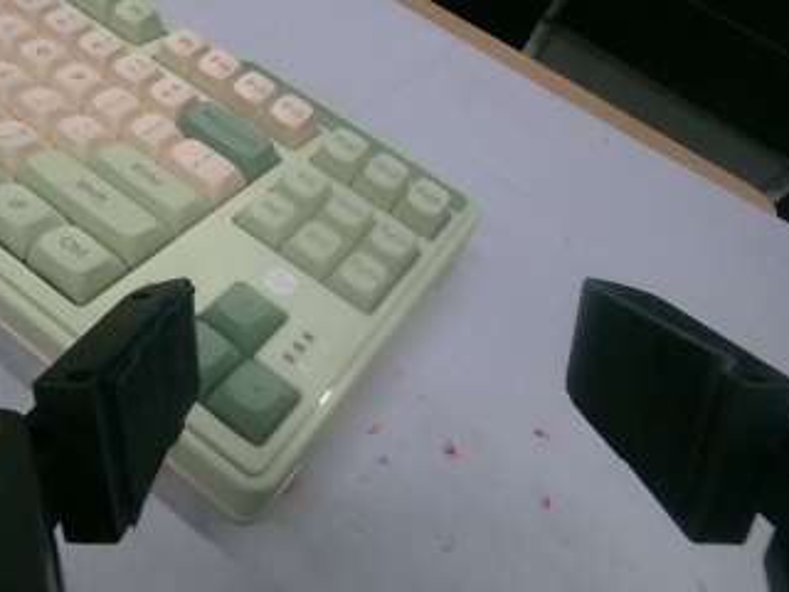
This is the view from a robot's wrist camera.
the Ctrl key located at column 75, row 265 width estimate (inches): 0.9
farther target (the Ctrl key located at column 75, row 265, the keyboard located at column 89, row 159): keyboard
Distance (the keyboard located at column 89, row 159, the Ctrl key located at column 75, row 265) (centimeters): 5.0
